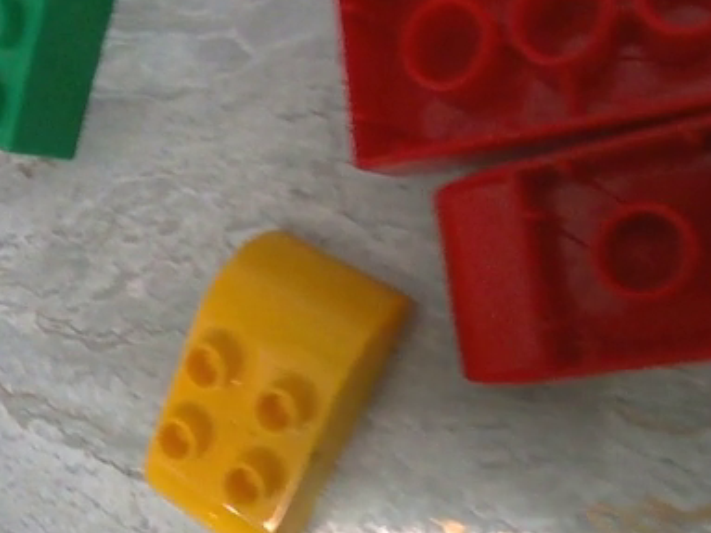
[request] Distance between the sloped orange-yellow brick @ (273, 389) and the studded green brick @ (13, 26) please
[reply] 87 mm.
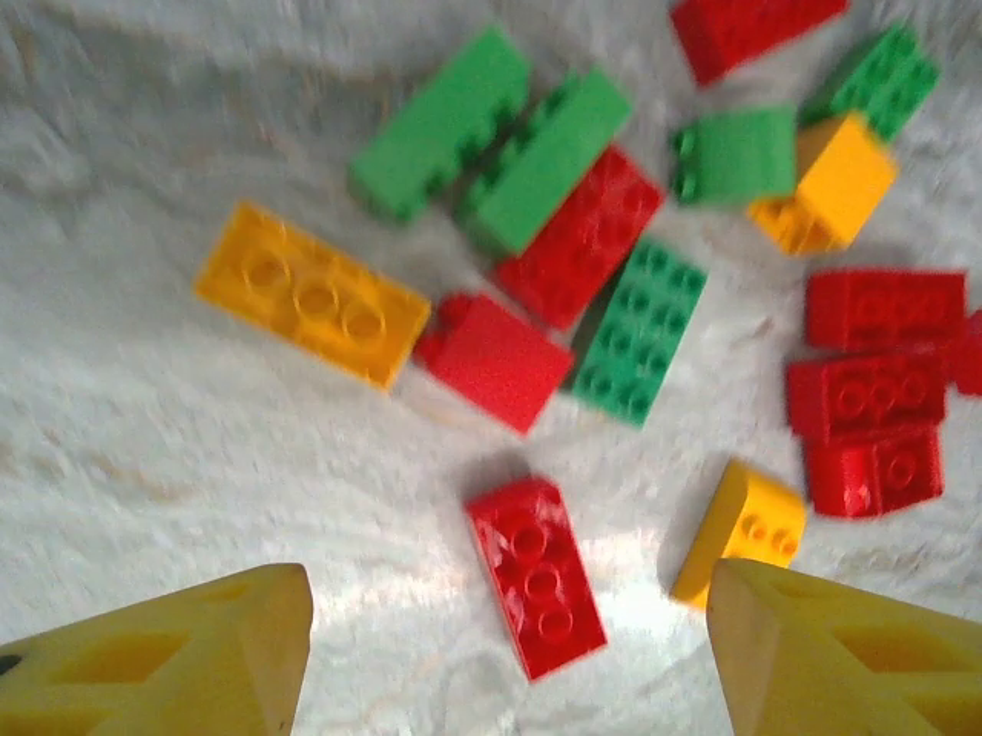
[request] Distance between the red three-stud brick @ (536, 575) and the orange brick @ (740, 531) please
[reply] 85 mm.
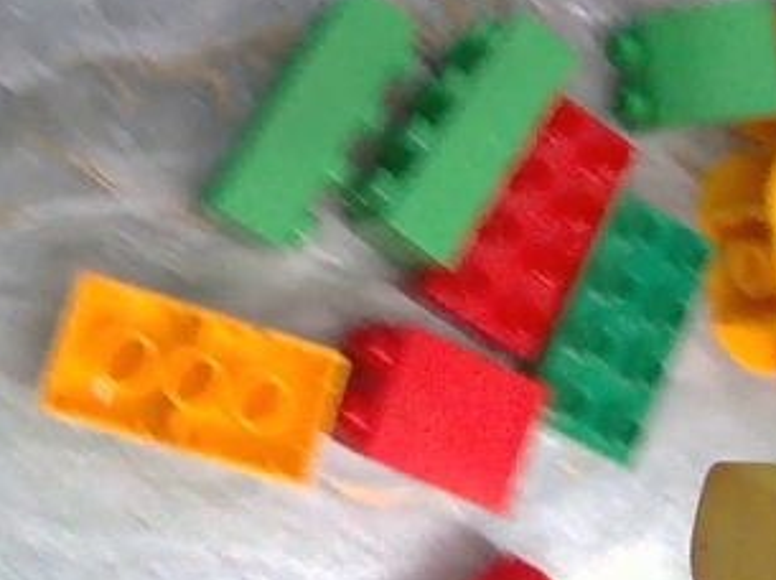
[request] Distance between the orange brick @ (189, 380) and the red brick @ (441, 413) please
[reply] 58 mm.
